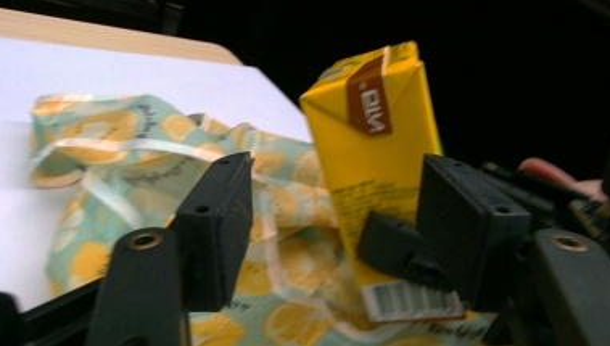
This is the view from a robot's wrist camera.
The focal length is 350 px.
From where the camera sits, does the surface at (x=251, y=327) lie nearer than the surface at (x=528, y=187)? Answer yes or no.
Yes.
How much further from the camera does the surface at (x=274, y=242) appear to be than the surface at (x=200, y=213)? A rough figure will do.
Approx. 119 mm.
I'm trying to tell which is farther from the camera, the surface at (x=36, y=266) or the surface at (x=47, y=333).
The surface at (x=36, y=266).
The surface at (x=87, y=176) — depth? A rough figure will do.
Approx. 180 mm.
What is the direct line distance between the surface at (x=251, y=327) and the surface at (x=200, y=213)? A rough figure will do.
Approx. 101 mm.
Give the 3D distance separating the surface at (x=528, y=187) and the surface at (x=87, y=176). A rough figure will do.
Approx. 228 mm.
